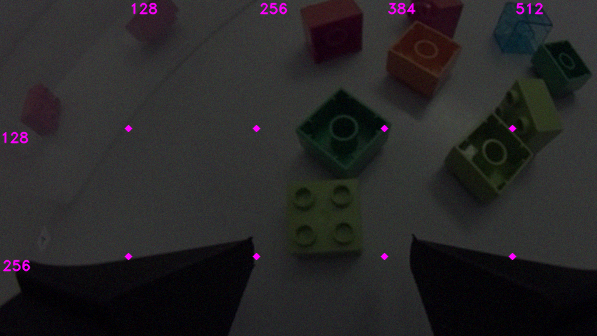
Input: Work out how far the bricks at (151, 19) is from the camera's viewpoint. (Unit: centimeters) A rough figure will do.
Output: Approx. 19 cm
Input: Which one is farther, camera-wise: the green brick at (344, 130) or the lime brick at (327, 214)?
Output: The green brick
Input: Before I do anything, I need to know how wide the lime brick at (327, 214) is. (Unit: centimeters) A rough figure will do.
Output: Approx. 3 cm
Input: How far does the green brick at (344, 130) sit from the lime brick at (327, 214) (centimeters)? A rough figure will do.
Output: Approx. 4 cm
